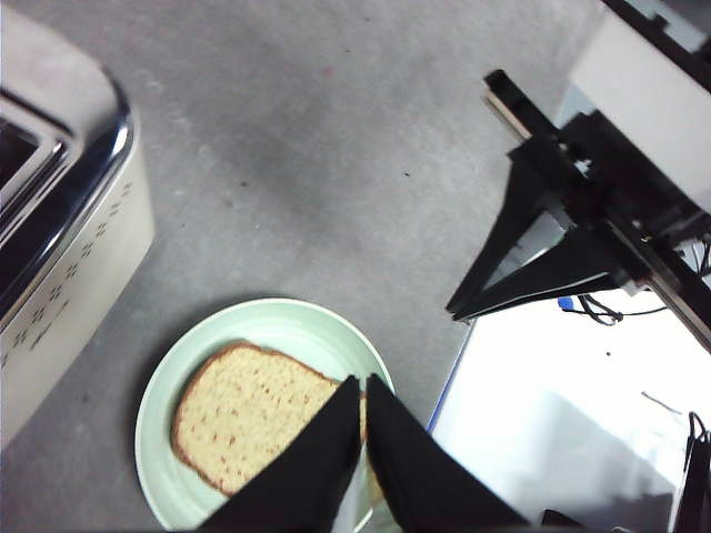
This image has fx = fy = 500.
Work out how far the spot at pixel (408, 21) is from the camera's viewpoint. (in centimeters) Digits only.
58.8
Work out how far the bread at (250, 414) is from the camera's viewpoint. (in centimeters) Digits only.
39.3
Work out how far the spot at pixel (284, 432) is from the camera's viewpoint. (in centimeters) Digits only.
39.5
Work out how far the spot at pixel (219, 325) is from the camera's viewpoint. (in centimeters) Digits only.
40.8
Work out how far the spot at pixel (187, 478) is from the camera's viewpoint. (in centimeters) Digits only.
37.2
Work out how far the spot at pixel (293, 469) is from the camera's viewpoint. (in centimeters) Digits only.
8.0
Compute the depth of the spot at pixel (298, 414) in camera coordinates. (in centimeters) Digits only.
40.1
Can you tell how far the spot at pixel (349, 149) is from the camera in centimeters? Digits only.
51.3
